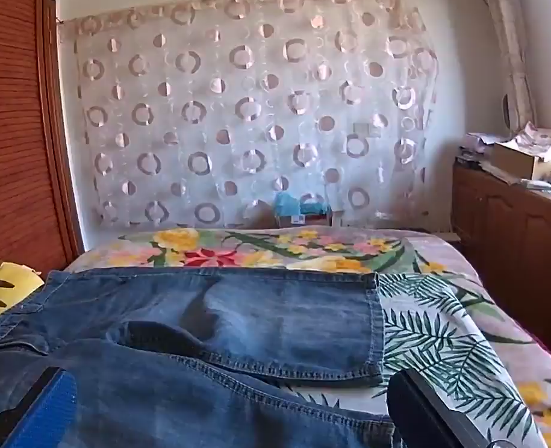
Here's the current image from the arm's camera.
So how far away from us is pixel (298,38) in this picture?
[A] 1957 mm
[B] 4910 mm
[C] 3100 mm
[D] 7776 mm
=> [A]
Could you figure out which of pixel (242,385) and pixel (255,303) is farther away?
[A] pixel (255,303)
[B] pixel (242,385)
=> [A]
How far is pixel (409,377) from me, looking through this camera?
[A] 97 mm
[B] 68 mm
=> [A]
